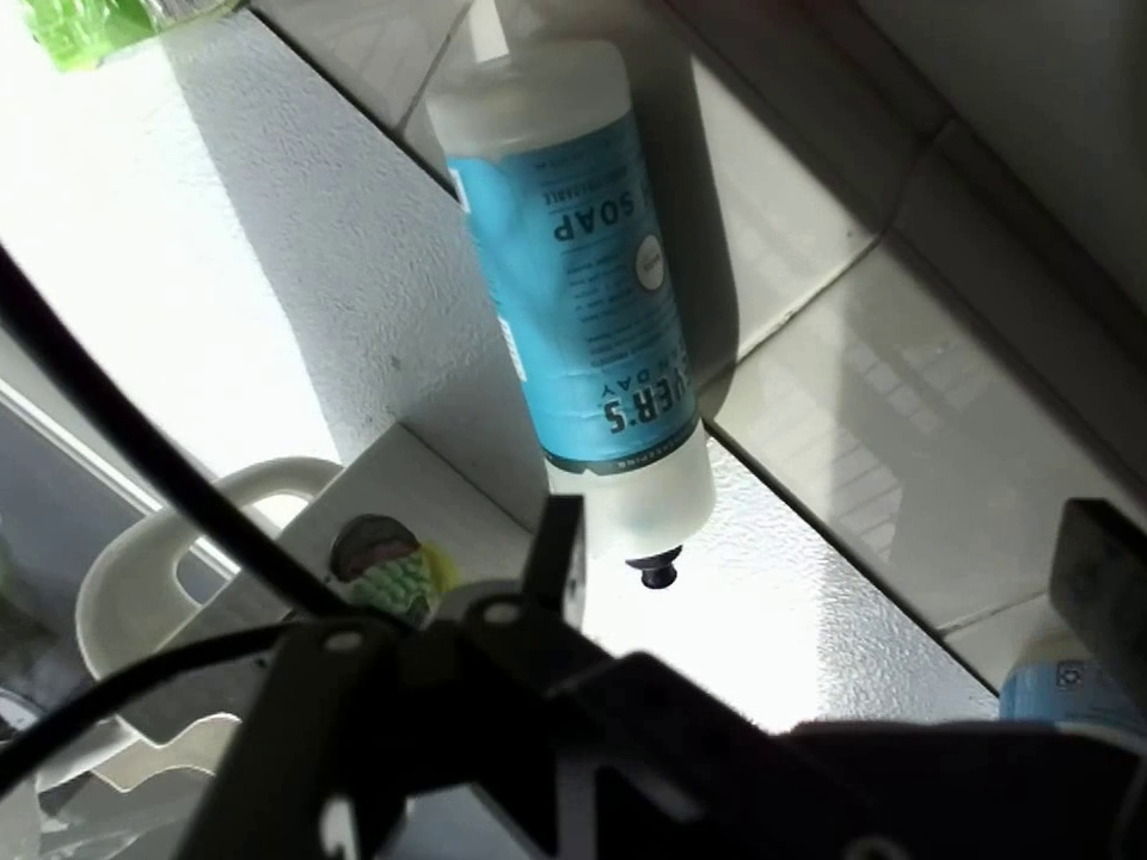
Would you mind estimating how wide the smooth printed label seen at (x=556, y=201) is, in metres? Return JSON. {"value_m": 0.058}
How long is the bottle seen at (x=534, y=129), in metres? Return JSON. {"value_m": 0.182}
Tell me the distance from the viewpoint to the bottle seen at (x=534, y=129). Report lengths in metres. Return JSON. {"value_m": 0.250}
